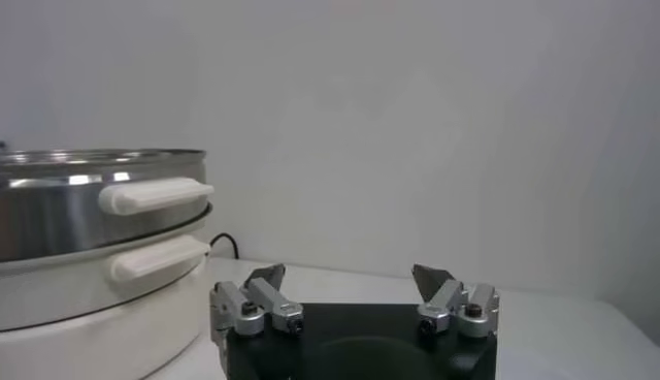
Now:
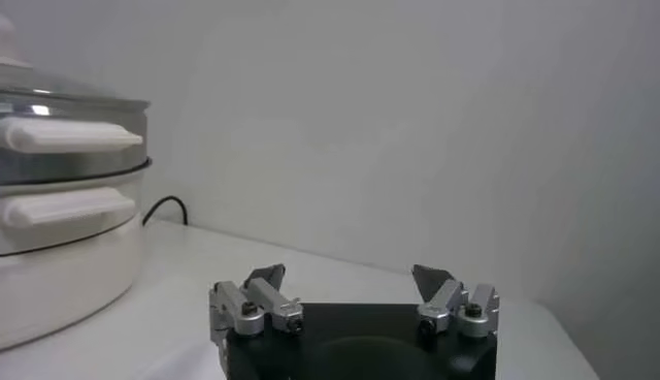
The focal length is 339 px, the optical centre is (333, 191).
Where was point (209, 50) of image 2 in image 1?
[244, 93]
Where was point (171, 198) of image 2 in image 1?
[223, 235]
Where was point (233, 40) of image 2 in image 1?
[266, 81]
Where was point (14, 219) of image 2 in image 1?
[120, 274]
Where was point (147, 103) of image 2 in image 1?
[204, 153]
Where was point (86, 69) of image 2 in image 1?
[133, 125]
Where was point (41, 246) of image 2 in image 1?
[137, 295]
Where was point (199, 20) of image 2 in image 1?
[232, 67]
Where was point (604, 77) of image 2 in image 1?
[637, 68]
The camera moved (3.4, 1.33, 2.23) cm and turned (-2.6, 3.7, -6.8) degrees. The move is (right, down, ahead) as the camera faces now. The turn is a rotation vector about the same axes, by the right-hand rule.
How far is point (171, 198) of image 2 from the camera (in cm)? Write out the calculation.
In image 1: (223, 235)
Lens distortion: small
Without the rotation = (223, 235) rotated by (2.6, -3.7, 6.8) degrees = (195, 205)
Parallax in x = 195 - 171 = 24 px
Pixels from centre = 195 - 333 = -138 px
Depth = (focal length * move right - pixels from centre * move ahead) / parallax = (339 * 3.4 - (-138) * 2.23) / 24 = (1152.6 - (-307.74)) / 24 = 1460.34 / 24 = 60.8 cm
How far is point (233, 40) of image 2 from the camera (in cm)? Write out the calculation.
In image 1: (266, 81)
Lens distortion: small
Without the rotation = (266, 81) rotated by (2.6, -3.7, 6.8) degrees = (257, 53)
Parallax in x = 257 - 233 = 24 px
Pixels from centre = 257 - 333 = -76 px
Depth = (focal length * move right - pixels from centre * move ahead) / parallax = (339 * 3.4 - (-76) * 2.23) / 24 = (1152.6 - (-169.48)) / 24 = 1322.08 / 24 = 55.1 cm
